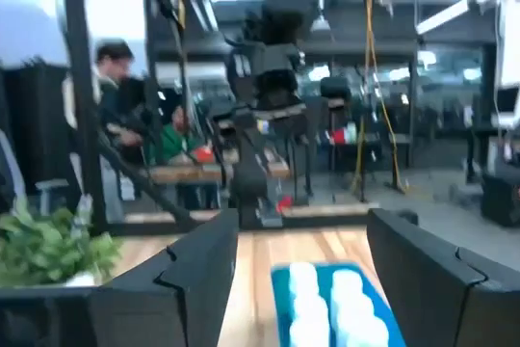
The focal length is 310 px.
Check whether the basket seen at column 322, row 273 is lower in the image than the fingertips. yes
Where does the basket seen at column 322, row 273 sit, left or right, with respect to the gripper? right
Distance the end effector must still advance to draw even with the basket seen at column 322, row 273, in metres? 0.272 m
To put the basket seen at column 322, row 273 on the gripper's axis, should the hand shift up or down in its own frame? down
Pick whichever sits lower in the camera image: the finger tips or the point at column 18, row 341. the point at column 18, row 341
